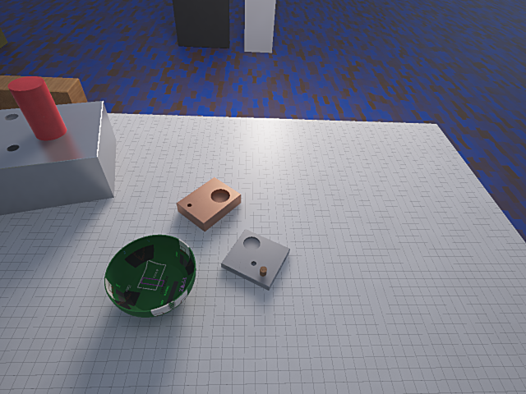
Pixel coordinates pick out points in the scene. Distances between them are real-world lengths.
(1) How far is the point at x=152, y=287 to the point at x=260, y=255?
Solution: 12 cm
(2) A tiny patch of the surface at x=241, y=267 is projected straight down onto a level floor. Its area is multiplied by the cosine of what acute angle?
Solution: 1°
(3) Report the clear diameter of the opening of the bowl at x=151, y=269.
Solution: 9 cm
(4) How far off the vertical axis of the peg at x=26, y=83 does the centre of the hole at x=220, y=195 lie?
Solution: 23 cm
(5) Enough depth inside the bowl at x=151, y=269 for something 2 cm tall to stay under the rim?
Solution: yes
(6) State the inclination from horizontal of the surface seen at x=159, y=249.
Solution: 64°
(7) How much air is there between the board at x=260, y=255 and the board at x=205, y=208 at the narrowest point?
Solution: 4 cm
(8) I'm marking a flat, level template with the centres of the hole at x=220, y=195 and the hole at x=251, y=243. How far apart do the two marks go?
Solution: 8 cm
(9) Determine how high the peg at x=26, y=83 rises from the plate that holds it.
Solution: 7 cm
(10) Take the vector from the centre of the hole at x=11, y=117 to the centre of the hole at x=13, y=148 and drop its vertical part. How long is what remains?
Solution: 8 cm
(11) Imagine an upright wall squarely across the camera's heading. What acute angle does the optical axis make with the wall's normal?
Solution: 46°
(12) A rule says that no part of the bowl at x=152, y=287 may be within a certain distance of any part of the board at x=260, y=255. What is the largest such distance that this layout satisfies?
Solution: 3 cm
